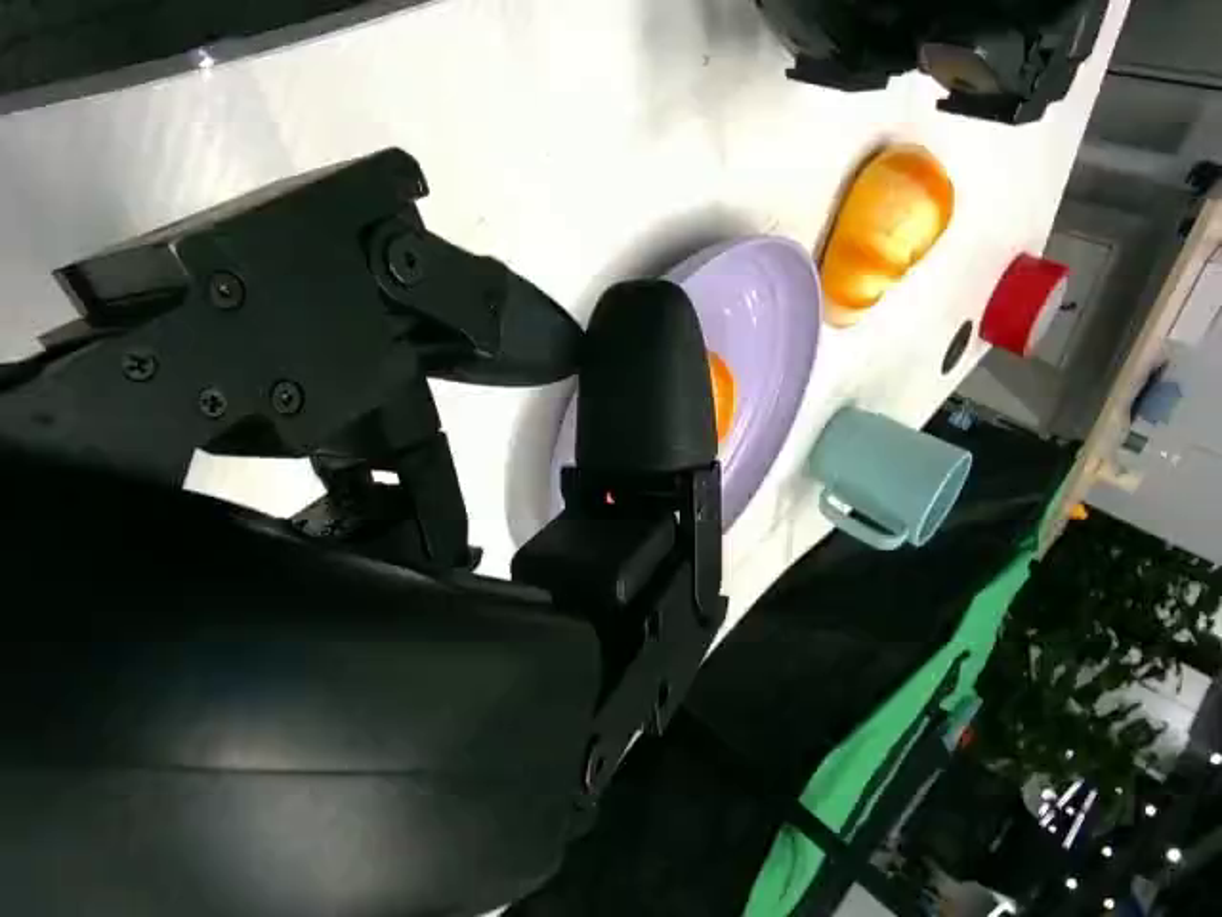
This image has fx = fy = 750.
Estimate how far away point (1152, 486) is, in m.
2.285
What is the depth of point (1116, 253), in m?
1.887
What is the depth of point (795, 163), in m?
0.357
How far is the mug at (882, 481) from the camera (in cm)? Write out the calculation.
True span ~ 10.6 cm
Endpoints: (813, 450), (947, 511)
Apparent span = sqrt((947 - 813)**2 + (511 - 450)**2) = 147 px
Distance = focal length * true span / apparent span = 750 * 10.6 / 147 = 54.1 cm
